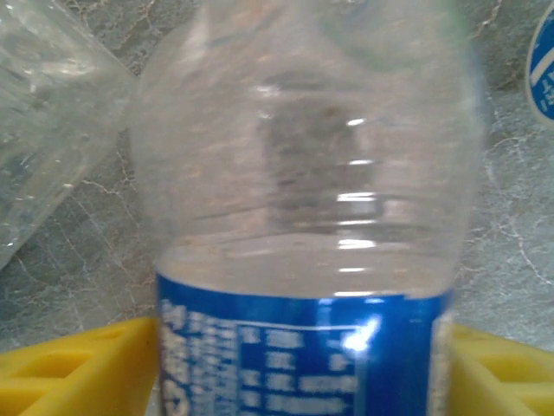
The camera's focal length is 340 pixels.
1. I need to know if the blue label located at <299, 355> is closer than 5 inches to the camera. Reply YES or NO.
YES
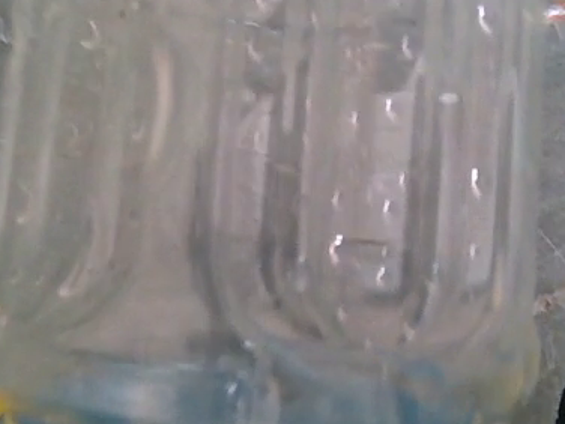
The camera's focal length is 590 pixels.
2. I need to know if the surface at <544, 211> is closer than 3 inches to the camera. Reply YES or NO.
NO
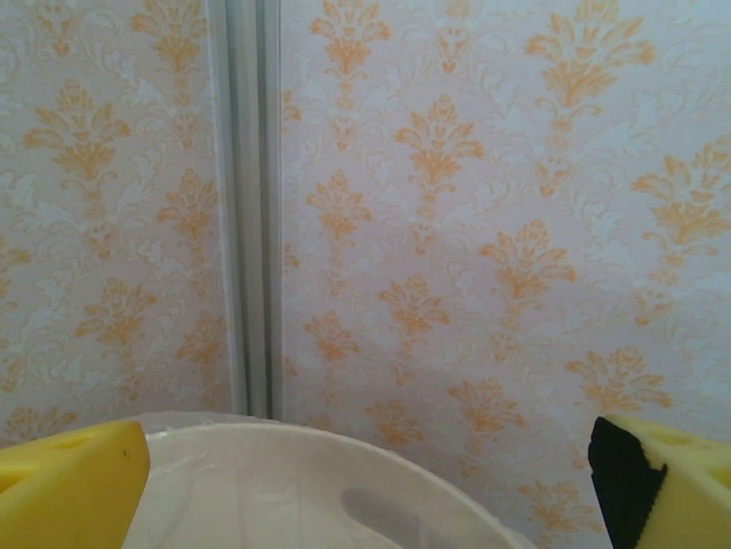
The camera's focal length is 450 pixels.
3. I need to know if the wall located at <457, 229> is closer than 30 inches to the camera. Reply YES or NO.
YES
